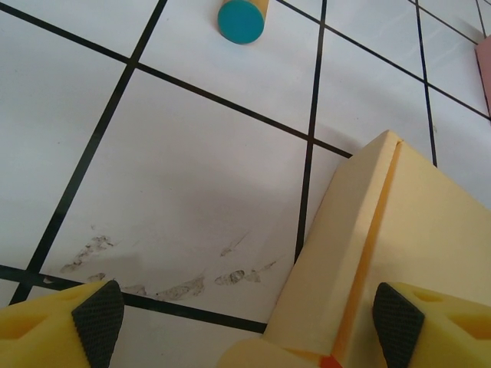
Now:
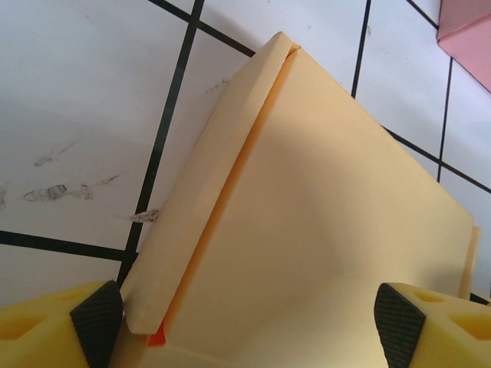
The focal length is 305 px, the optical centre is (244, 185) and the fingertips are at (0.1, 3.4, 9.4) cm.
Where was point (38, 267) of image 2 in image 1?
[227, 342]
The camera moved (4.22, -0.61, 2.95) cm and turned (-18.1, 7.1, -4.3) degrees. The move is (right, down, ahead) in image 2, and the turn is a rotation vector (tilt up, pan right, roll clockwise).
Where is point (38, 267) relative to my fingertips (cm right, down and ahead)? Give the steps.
In image 1: (227, 342)
Lens distortion: small
Without the rotation = (227, 342) rotated by (18.1, -7.1, 4.3) degrees = (185, 233)
Shift in x = 185 − 38 = 147 px
Pixels from centre = 185 − 244 = -59 px
Depth = (focal length × move right − pixels from centre × move ahead) ÷ shift = (305 × 4.22 − (-59) × 2.95) ÷ 147 = (1287.1 − (-174.05)) ÷ 147 = 1461.15 ÷ 147 = 9.9 cm
Right of the camera = (x − centre x) × depth ÷ focal length = (38 − 244) × 9.9 ÷ 305 = -6.7 cm
Down from the camera = (y − centre y) × depth ÷ focal length = (267 − 185) × 9.9 ÷ 305 = 2.7 cm
Offset = (right, down, depth) − fingertips = (-6.7, 2.7, 9.9) − (0.1, 3.4, 9.4) = (-6.8, -0.7, 0.5) cm
Between the fingers? no
